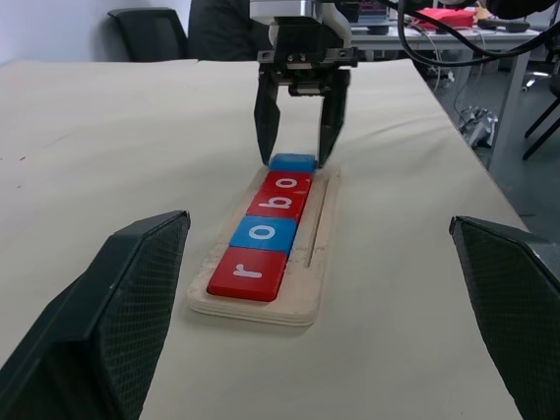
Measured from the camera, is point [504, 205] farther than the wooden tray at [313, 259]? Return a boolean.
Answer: true
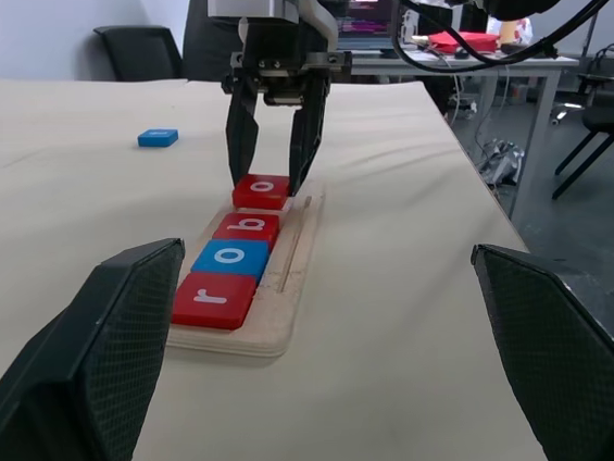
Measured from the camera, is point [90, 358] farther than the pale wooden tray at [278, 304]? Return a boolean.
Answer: false
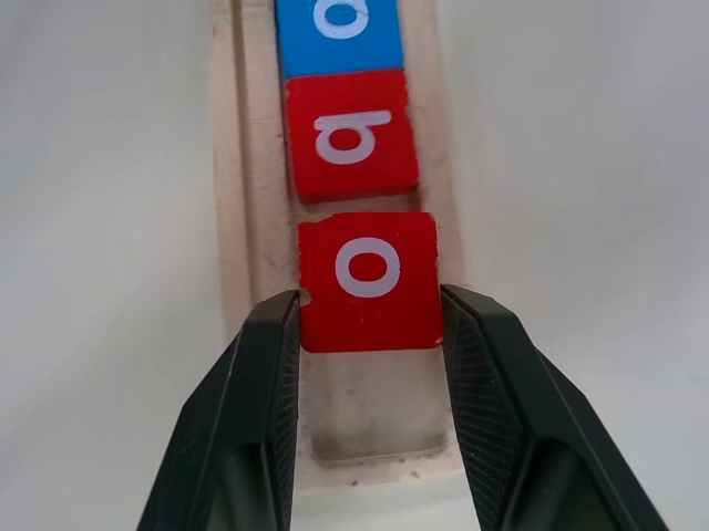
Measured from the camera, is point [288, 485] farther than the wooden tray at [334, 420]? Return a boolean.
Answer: false
